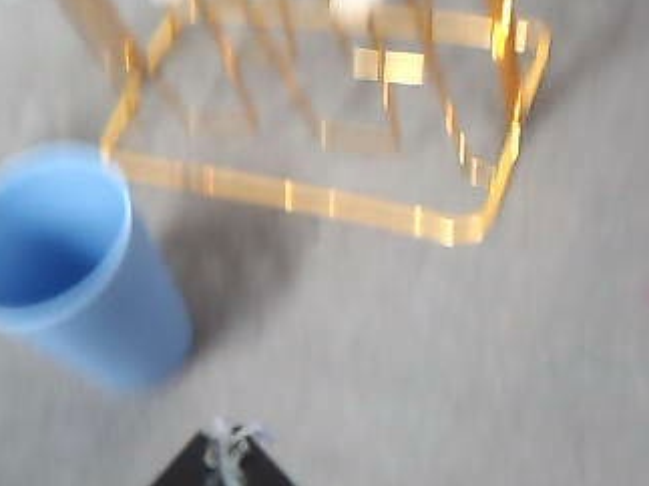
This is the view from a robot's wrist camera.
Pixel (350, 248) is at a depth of 447 mm.
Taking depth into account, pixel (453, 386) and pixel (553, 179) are 113 mm apart.
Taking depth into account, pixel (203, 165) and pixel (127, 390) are 134 mm apart.
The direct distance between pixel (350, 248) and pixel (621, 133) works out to 136 mm.
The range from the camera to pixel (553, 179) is 441 mm.
